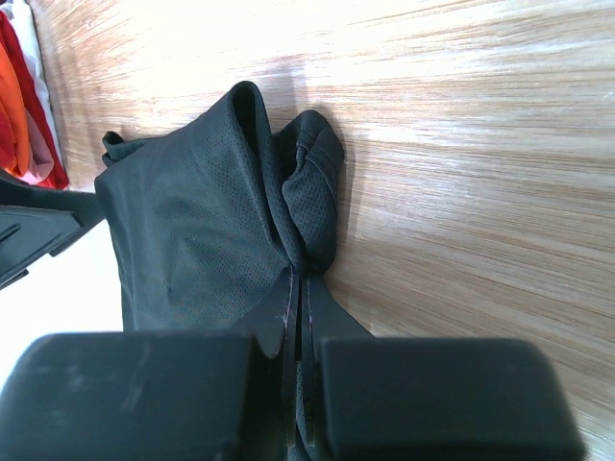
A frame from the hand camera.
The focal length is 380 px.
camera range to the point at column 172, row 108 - 0.218 m
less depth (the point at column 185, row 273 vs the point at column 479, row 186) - the point at column 479, row 186
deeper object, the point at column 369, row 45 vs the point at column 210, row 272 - the point at column 210, row 272
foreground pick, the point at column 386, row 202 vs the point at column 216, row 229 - the point at column 386, row 202
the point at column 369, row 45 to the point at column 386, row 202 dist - 0.048 m
